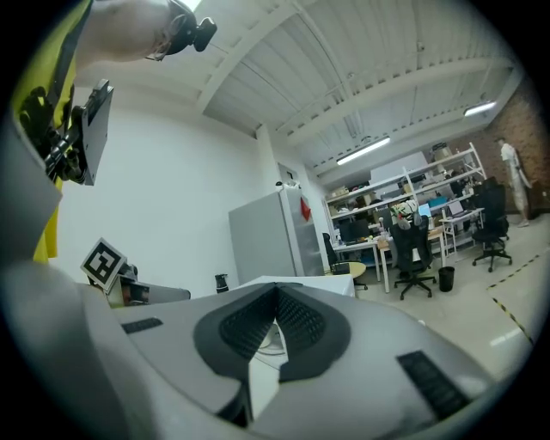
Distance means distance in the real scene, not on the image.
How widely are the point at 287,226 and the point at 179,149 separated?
1150mm

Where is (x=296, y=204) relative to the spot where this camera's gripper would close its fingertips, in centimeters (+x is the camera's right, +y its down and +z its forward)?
(14.0, -14.2, 73.2)

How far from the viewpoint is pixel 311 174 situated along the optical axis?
322.7 cm

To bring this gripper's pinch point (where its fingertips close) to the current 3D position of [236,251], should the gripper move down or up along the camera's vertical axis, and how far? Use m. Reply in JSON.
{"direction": "down", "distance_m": 0.204}

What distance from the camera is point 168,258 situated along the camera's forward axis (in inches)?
27.81

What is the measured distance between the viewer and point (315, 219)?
2.533 metres

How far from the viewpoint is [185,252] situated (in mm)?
800

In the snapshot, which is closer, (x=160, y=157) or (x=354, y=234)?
(x=160, y=157)

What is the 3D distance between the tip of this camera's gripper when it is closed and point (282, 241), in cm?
66.8

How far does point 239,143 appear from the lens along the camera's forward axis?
1.516 metres

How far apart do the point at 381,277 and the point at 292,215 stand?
96.68 inches

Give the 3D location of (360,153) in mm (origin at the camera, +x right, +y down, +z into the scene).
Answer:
(1678, -1291, 2143)

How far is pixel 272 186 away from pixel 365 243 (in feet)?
6.525

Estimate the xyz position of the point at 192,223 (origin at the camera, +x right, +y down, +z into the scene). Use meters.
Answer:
(-0.641, 0.035, 0.893)

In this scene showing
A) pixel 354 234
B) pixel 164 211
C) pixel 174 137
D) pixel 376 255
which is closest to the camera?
pixel 164 211

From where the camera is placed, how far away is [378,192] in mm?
3010

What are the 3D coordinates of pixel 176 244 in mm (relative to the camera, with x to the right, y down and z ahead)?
(-694, 182, 770)

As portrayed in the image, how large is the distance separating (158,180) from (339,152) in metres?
3.489

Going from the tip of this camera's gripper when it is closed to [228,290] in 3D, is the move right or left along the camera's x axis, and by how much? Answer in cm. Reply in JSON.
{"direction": "left", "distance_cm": 35.4}

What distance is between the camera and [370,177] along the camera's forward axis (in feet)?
11.513

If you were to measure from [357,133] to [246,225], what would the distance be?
115.67 inches

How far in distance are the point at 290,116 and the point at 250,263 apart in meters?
2.090

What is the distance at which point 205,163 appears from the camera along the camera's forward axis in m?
1.103

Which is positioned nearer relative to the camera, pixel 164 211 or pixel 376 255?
pixel 164 211

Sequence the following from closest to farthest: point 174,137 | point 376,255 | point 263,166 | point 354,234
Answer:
1. point 174,137
2. point 263,166
3. point 376,255
4. point 354,234

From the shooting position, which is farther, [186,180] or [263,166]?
[263,166]

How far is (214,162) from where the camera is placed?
117.6 cm
